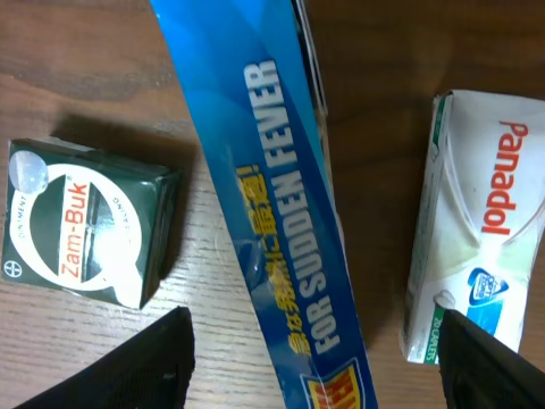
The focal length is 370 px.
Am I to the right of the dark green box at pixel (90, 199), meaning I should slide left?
Yes.
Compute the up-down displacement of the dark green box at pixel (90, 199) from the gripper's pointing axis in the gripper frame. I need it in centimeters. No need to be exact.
Up: 1 centimetre.
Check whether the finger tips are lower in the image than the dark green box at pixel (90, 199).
Yes.
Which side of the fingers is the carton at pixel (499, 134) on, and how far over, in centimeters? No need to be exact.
Right: 7 centimetres.
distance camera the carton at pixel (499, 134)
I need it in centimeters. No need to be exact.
Roughly 14 centimetres.
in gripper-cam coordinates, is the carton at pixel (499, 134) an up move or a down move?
Up.
